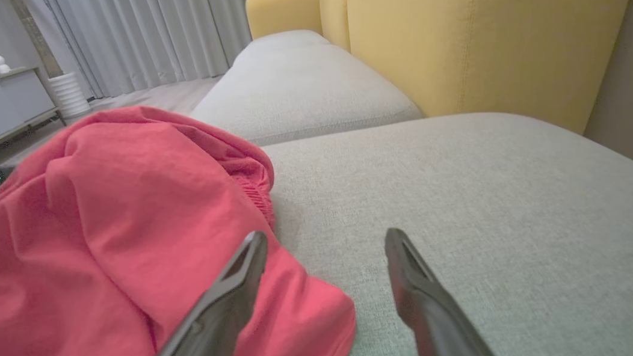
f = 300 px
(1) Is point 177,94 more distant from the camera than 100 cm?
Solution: yes
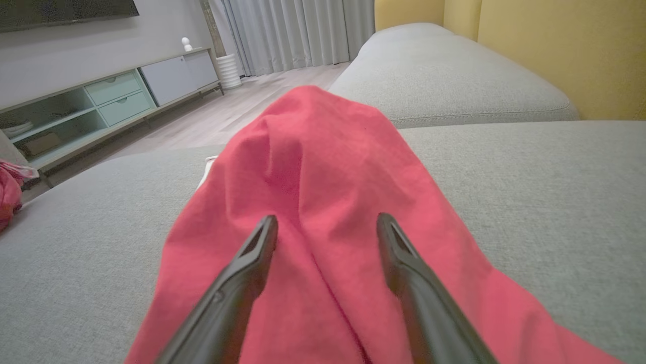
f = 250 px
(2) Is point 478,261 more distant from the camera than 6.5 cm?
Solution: yes
